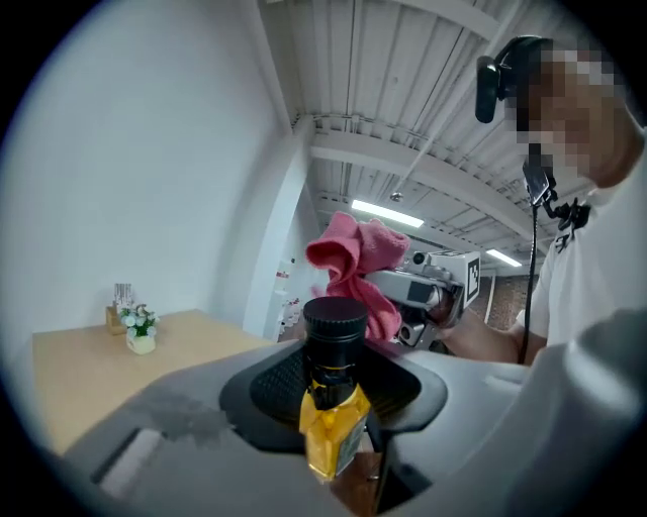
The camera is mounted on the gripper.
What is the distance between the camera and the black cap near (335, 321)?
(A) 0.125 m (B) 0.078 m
B
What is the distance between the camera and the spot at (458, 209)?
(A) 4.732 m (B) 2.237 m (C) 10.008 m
B
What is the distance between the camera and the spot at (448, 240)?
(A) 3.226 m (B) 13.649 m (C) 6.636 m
A
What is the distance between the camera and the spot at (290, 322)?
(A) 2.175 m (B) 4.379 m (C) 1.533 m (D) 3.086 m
D
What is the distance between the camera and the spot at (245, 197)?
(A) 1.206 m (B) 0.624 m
A
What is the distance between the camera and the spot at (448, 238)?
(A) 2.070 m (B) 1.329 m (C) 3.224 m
C
